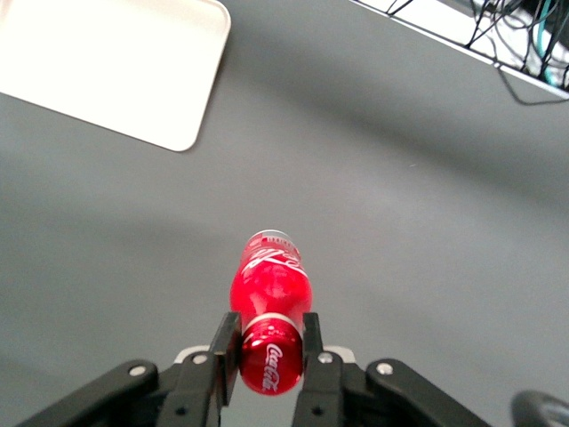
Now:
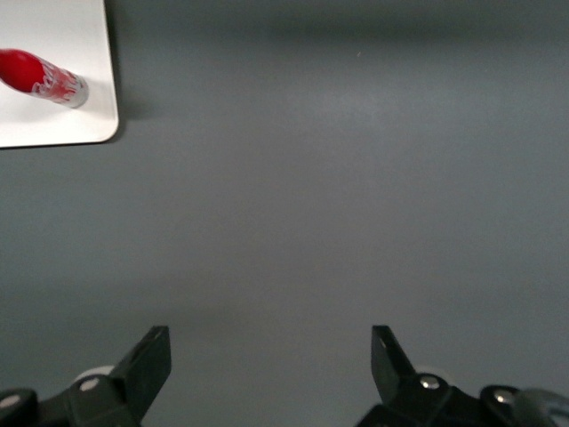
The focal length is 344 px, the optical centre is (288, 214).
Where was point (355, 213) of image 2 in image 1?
[356, 292]
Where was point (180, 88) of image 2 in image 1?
[257, 133]
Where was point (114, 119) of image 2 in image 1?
[192, 136]
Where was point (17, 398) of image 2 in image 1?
on the gripper
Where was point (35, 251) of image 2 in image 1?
[79, 214]
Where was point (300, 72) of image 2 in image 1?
[360, 160]
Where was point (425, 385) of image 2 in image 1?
on the gripper
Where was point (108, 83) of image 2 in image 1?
[200, 105]
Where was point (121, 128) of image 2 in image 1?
[195, 146]
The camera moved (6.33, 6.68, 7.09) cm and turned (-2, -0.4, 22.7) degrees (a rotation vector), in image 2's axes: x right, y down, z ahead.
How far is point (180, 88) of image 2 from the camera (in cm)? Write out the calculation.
Match in image 1: (257, 133)
Lens distortion: small
With the camera's turn undone = (257, 133) rotated by (2, 0.4, -22.7) degrees = (228, 139)
Disparity in y = 139 − 88 = 51 px
Pixels from centre = 139 − 214 = -75 px
Depth = (focal length × move down − pixels from centre × move ahead) ÷ disparity = (344 × 6.68 − (-75) × 7.09) ÷ 51 = (2297.92 − (-531.75)) ÷ 51 = 2829.67 ÷ 51 = 55.5 cm
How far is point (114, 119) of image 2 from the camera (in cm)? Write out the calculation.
Match in image 1: (192, 136)
Lens distortion: small
With the camera's turn undone = (192, 136) rotated by (2, 0.4, -22.7) degrees = (169, 167)
Disparity in x = 169 − 114 = 55 px
Pixels from centre = 169 − 288 = -119 px
Depth = (focal length × move right − pixels from centre × move ahead) ÷ disparity = (344 × 6.33 − (-119) × 7.09) ÷ 55 = (2177.52 − (-843.71)) ÷ 55 = 3021.23 ÷ 55 = 54.9 cm
